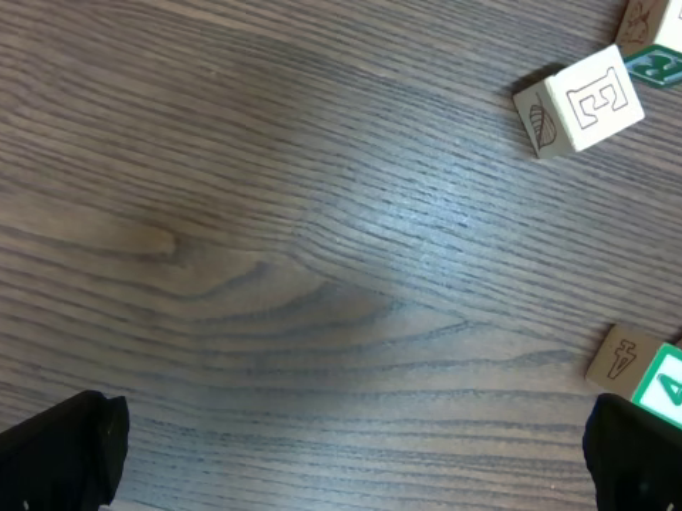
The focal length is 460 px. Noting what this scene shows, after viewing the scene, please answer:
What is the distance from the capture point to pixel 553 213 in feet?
0.68

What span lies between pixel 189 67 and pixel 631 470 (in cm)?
19.6

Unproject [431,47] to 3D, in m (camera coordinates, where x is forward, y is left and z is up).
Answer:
(0.197, -0.038, 0.089)

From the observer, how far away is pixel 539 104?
18.3 cm

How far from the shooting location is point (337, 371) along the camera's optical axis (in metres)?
0.21

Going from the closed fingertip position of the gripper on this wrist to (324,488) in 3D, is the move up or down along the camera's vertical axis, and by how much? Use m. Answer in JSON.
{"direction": "down", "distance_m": 0.073}

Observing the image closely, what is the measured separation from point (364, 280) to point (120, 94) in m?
0.13

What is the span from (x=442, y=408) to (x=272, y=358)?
8.1 cm

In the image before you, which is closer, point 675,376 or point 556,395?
point 675,376

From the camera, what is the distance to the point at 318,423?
20.8 cm

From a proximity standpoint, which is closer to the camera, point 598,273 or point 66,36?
point 66,36

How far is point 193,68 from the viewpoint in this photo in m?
0.19

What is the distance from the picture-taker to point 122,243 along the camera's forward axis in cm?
19.4

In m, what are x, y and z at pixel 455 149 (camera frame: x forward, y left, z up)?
(0.201, -0.050, 0.046)

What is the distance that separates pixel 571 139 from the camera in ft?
0.57

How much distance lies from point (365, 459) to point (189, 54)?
193 millimetres

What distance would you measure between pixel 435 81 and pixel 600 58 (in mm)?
62

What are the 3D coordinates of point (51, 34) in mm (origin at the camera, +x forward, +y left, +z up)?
(185, 117, 90)

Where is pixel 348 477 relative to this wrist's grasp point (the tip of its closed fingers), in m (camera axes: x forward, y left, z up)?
(0.116, -0.005, -0.068)

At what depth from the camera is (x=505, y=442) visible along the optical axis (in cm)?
21.5

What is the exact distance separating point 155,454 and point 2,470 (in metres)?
0.16

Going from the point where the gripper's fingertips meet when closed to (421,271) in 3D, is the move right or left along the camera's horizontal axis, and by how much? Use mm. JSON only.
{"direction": "right", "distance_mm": 37}

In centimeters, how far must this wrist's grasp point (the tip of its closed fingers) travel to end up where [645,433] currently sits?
5.6

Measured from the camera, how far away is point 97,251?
0.635 feet
